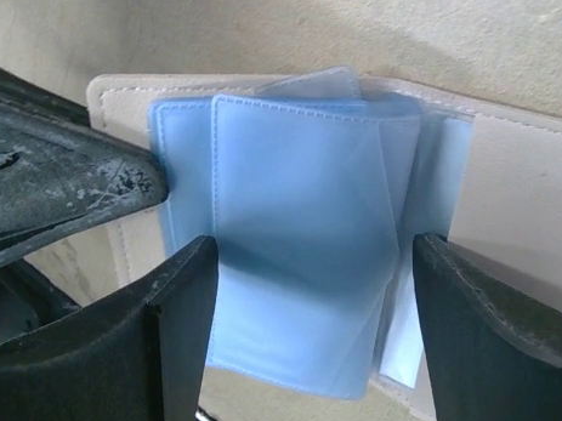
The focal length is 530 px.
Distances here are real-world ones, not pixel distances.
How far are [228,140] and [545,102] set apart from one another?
2.98 inches

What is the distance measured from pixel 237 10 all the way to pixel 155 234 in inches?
2.86

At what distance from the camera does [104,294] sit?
27.8 centimetres

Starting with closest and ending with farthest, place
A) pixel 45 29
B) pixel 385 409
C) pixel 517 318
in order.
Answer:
pixel 517 318 < pixel 385 409 < pixel 45 29

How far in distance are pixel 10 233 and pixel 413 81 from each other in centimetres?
10.9

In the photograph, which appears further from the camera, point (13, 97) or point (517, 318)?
point (13, 97)

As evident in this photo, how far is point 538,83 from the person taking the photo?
117 millimetres

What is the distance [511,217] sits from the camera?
0.435 feet

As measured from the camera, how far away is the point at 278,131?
12.6 cm

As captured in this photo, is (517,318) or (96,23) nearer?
(517,318)

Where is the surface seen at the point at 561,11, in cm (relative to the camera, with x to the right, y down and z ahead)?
(6.1, -4.3, 10.9)

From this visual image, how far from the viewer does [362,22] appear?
0.138 meters

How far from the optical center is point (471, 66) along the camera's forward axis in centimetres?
12.5

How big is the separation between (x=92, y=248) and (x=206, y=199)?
149 millimetres

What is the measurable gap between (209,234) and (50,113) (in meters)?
0.050

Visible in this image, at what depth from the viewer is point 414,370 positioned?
0.547ft

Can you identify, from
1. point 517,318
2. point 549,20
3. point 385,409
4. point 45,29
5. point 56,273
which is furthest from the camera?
point 56,273

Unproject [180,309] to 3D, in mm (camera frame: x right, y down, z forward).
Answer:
(-20, 20, 109)

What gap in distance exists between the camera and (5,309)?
33.4 centimetres

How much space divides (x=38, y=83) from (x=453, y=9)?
195 millimetres

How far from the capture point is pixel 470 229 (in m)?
0.141

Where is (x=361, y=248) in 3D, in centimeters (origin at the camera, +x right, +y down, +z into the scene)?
(2.1, 1.0, 13.8)

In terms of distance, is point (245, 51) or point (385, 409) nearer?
point (245, 51)
